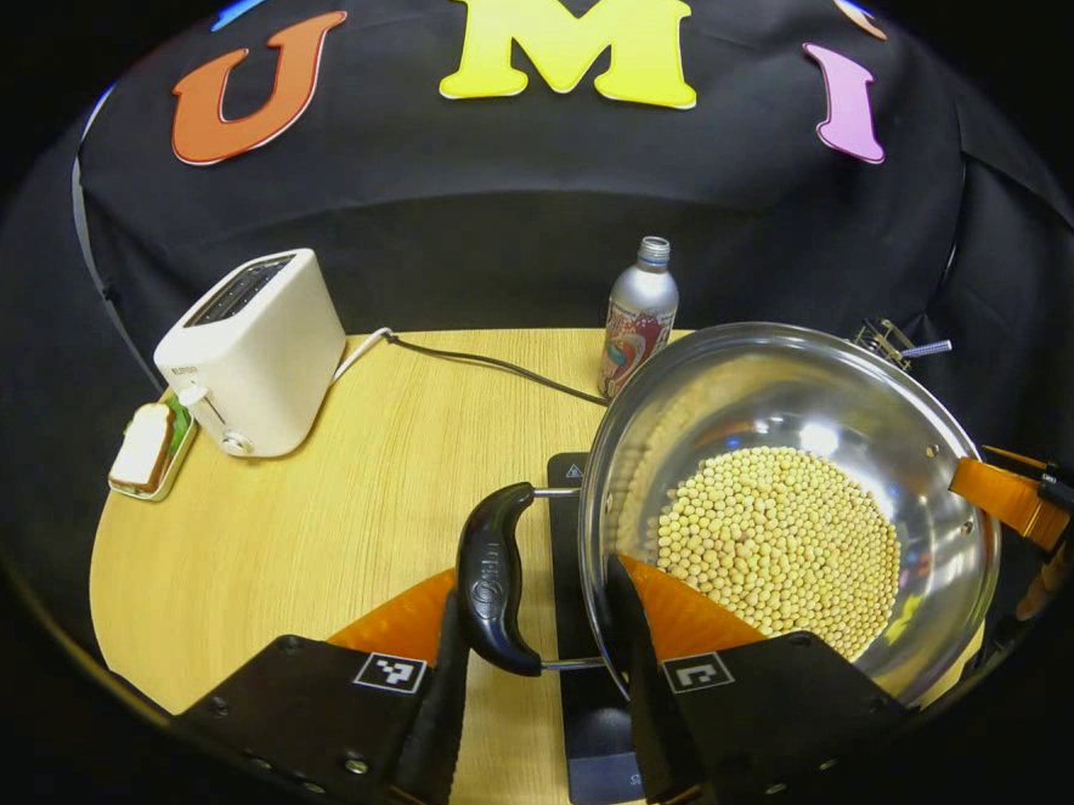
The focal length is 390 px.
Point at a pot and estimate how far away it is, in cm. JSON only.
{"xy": [750, 385], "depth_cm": 20.6}
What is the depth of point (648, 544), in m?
0.175
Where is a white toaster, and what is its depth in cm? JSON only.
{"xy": [248, 355], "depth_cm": 26.2}
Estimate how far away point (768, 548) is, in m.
0.172
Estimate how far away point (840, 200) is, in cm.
41.4
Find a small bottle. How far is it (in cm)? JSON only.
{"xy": [642, 302], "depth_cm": 31.7}
